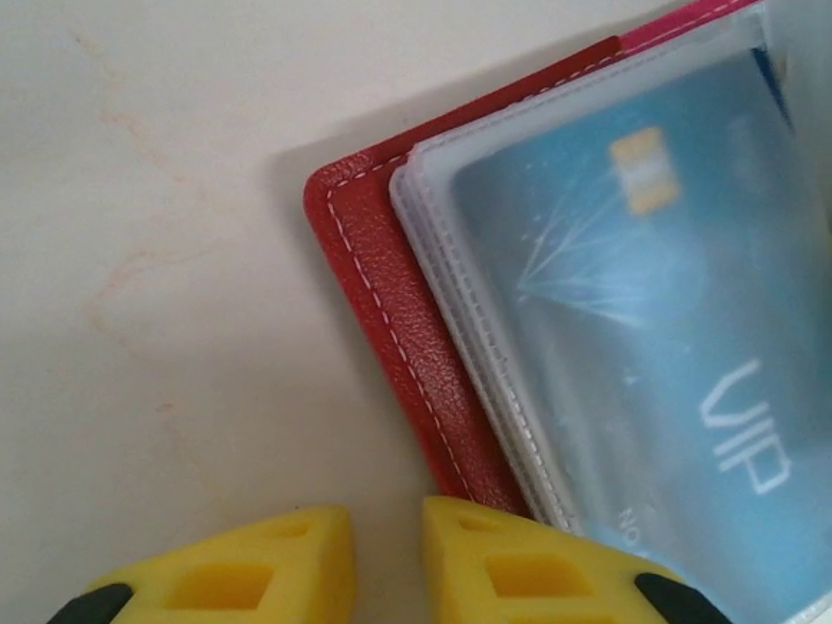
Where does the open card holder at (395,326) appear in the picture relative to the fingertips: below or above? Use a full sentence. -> In the picture, the open card holder at (395,326) is above the fingertips.
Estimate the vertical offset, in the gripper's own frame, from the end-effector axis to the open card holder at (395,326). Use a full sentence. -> The tool-frame vertical offset from the gripper line to the open card holder at (395,326) comes out to 3.5 cm up.
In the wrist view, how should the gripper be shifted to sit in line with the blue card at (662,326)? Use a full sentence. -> The in-plane displacement between the gripper axis and the blue card at (662,326) amounts to 3.9 cm right and 3.6 cm up.
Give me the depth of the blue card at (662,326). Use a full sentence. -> The range from the camera to the blue card at (662,326) is 7.9 cm.
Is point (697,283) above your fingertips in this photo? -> Yes.
